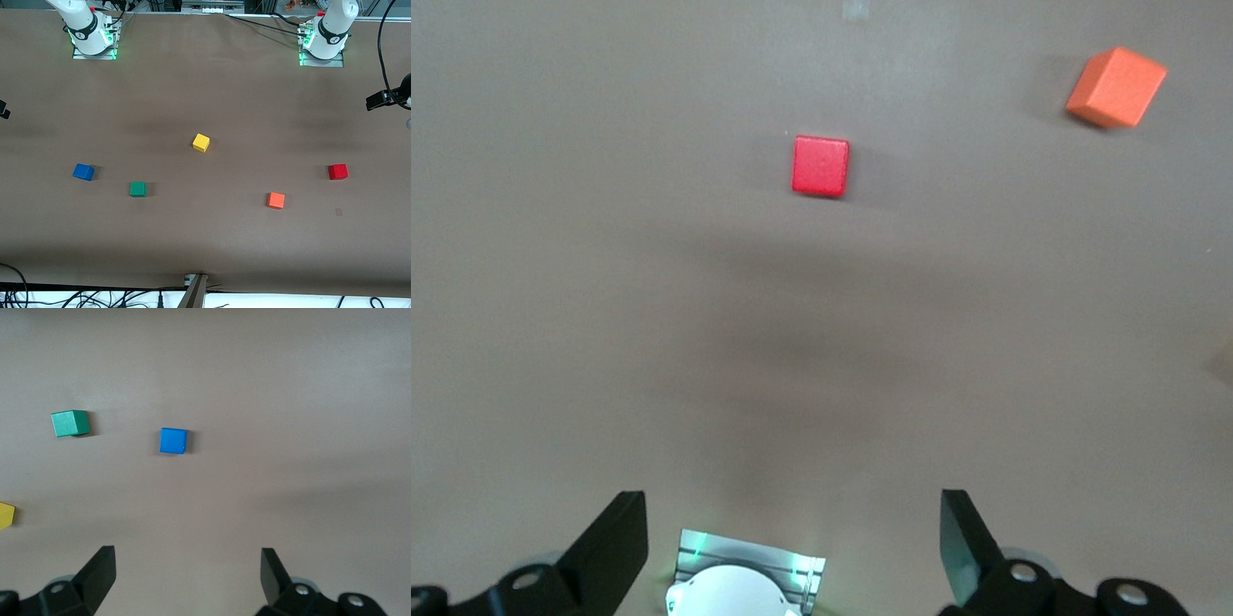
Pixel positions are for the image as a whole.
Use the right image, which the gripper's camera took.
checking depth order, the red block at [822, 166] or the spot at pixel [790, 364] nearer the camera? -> red block at [822, 166]
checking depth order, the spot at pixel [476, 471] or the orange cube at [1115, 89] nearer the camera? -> orange cube at [1115, 89]
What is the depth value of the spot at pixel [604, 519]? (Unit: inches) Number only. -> 5.1
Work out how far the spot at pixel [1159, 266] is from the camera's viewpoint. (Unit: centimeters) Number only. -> 51.2
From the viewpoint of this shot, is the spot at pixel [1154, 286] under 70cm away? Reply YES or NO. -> YES.
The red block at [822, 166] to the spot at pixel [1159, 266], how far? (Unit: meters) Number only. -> 0.364
